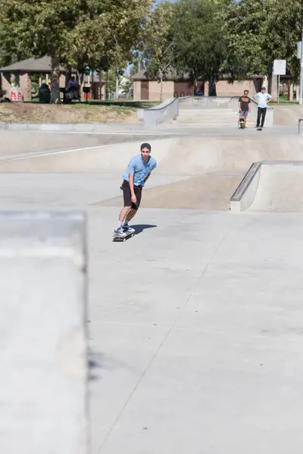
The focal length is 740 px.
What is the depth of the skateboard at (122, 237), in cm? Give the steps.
Endpoints: (112, 238), (134, 235)
Real size ≈ 32.8 cm
Size in pixels = √((134 - 112)² + (238 - 235)²) = 22 px
Distance from the camera = focal length × real size / size in pixels = 740 × 32.8 / 22 = 1103.3 cm
